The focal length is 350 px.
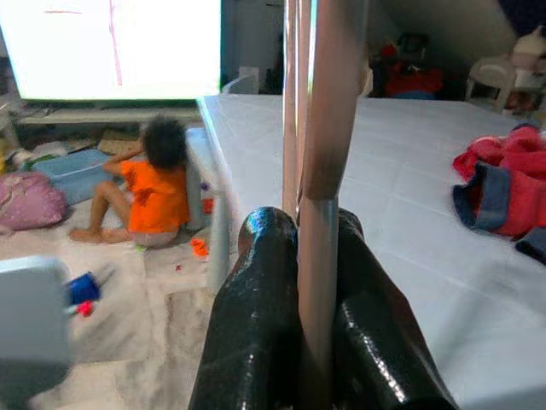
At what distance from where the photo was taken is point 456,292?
0.246 metres

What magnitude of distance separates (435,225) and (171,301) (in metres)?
1.106

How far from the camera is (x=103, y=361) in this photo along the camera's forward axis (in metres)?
1.014

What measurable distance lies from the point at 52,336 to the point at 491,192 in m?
0.534

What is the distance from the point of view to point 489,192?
338 mm

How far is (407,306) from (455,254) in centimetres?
25.9

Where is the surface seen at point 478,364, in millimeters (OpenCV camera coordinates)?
(113, 90, 192)

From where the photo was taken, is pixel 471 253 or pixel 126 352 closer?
pixel 471 253

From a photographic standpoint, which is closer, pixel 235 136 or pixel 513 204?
pixel 513 204

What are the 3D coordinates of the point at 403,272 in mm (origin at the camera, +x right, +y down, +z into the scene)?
(97, 52, 262)

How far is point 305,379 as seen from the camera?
0.060 m

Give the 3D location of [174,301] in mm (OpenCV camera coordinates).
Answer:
(-365, 351, 1243)

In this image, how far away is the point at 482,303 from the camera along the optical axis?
0.780 feet

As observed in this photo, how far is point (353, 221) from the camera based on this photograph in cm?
8.8

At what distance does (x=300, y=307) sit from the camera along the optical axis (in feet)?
0.198

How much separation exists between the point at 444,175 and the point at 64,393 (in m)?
1.070

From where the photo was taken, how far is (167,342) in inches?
42.99

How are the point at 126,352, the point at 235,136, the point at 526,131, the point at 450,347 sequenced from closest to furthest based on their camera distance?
the point at 450,347 → the point at 526,131 → the point at 235,136 → the point at 126,352

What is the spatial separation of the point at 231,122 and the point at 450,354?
1.612ft

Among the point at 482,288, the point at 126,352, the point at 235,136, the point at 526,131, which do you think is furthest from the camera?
the point at 126,352

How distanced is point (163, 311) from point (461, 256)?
1.115 m

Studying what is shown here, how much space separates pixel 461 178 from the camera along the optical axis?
447 mm
